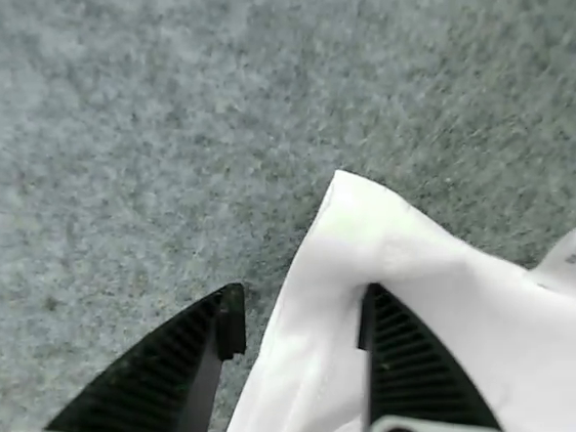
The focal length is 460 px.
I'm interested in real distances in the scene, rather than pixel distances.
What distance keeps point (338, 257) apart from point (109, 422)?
0.07 metres

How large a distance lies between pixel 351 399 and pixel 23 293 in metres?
0.09

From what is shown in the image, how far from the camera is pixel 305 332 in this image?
12.6 cm

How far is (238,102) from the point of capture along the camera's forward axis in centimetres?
11.4

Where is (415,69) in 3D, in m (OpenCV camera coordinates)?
(0.031, -0.036, 0.116)

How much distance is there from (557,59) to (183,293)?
0.11 meters

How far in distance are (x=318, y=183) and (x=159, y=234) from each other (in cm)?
4.4

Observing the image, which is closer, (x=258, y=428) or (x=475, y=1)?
(x=475, y=1)

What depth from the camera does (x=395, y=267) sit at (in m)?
0.12

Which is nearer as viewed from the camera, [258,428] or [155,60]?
[155,60]

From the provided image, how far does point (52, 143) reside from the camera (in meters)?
0.11

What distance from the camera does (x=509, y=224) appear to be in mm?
130

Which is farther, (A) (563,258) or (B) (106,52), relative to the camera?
(A) (563,258)

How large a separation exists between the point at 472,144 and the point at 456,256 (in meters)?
0.03

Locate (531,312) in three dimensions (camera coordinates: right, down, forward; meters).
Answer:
(0.064, 0.025, 0.126)

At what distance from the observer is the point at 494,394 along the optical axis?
0.433 feet

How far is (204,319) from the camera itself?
115mm

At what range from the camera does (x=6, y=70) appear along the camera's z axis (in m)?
0.11

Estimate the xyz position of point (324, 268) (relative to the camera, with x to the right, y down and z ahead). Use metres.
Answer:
(0.009, 0.014, 0.121)

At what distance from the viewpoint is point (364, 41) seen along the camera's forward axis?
113 mm

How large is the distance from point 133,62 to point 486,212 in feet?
0.32
